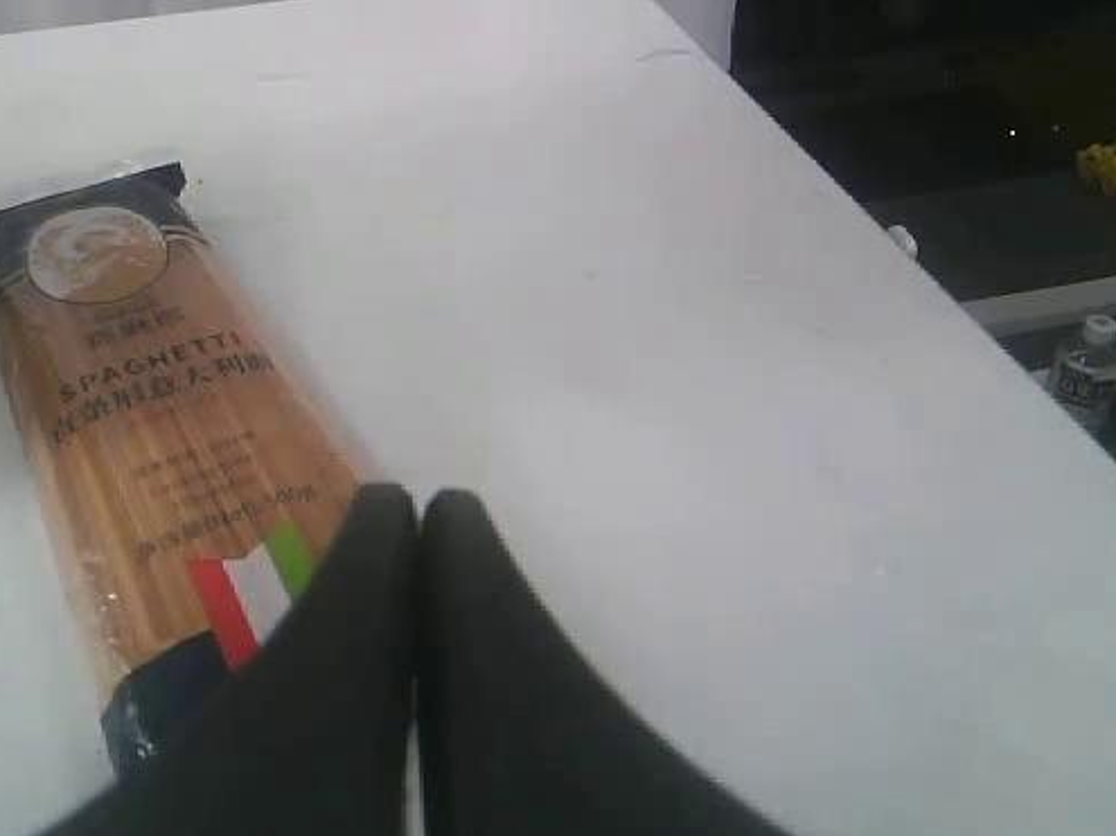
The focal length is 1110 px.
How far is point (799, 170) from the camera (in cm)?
49.8
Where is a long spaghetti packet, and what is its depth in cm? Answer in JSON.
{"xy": [197, 481], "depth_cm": 32.1}
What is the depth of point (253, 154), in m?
0.542
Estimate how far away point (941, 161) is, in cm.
199.9
